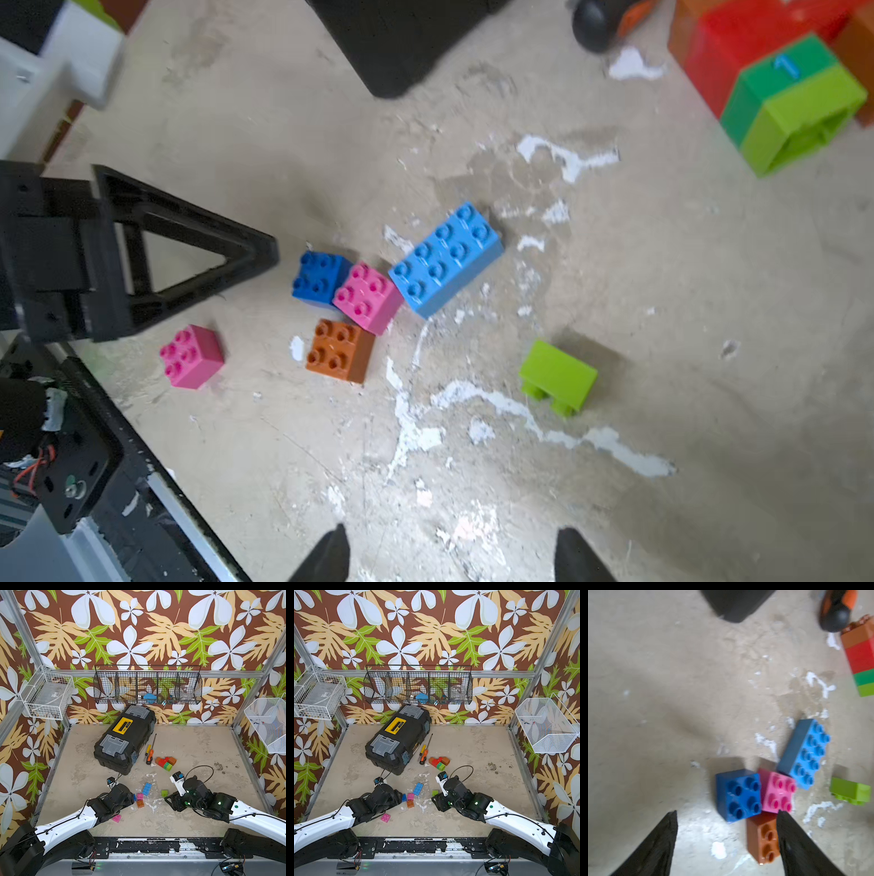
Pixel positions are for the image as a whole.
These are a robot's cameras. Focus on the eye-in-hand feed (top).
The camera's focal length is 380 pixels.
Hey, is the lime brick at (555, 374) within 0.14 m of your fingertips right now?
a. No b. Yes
b.
